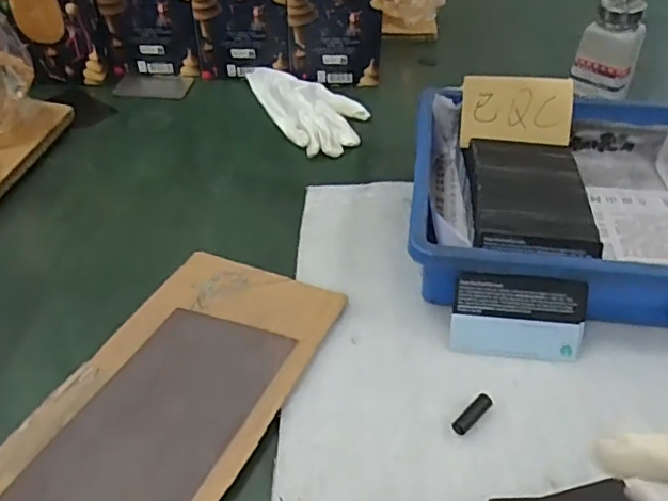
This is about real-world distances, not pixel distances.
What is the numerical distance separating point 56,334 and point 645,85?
52.15 inches

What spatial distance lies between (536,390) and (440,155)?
269mm

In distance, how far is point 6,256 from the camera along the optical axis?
0.49 m

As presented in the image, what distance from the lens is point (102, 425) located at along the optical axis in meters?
0.37

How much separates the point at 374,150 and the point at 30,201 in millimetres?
327

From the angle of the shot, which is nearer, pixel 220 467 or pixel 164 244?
pixel 220 467

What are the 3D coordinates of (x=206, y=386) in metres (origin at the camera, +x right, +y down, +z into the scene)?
(-0.083, 0.088, 0.390)

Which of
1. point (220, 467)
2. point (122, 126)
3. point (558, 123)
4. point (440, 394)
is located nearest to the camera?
point (220, 467)

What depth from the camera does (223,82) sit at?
720 mm

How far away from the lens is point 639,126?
55.9cm

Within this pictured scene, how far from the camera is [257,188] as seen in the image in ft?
1.83

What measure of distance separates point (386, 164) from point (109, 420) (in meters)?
0.35

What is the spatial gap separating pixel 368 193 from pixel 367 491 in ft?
0.94

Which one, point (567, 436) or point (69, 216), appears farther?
point (69, 216)

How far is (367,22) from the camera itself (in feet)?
2.18

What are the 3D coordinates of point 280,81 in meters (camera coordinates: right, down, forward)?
(-0.061, -0.193, 0.687)

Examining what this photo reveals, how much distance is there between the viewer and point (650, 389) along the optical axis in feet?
1.30

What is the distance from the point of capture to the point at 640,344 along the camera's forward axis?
16.58 inches

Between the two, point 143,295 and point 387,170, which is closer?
point 143,295

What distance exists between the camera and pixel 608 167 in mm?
576

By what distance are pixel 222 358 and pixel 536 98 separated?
33.5 centimetres

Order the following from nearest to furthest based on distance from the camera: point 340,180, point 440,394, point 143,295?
1. point 440,394
2. point 143,295
3. point 340,180

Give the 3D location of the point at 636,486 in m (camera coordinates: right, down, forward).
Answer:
(0.105, 0.082, 0.209)
